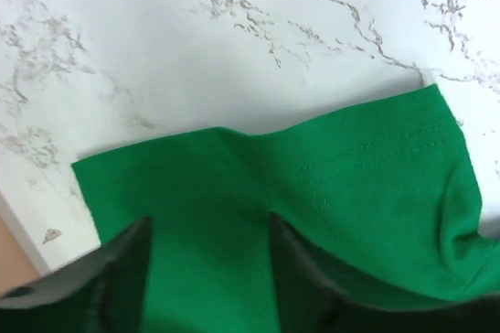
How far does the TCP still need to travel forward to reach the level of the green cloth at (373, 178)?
0.3 inches

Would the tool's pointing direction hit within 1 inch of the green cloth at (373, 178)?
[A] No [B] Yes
A

